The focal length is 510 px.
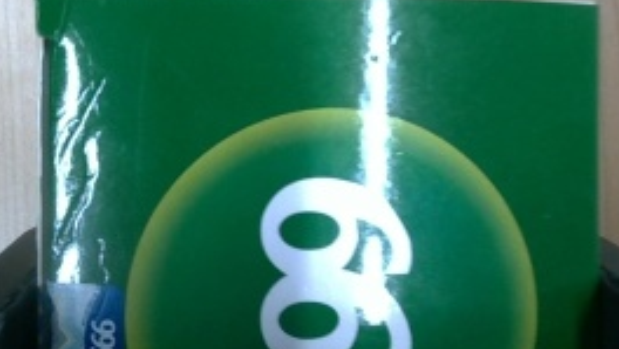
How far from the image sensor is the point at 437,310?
0.212 ft

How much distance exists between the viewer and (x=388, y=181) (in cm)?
6.4

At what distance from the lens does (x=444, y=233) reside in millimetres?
65

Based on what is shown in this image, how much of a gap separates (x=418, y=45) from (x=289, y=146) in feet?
0.065

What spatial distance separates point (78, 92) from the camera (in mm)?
61

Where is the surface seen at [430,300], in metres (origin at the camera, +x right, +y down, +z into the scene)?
(0.015, 0.016, 0.064)

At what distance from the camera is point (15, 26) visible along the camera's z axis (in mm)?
135

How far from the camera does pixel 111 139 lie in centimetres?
6.1

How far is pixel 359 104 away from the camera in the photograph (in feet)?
0.210

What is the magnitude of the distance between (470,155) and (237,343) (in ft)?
0.121

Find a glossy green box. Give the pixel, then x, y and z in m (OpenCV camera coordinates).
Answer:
[327, 261], at (0.002, 0.011, 0.063)

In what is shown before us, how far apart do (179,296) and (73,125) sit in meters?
0.025

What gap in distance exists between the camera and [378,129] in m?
0.064

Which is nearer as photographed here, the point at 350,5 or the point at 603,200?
the point at 350,5

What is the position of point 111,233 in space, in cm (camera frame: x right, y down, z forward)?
(-2.5, 0.7, 6.1)

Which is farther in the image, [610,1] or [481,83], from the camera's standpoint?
[610,1]
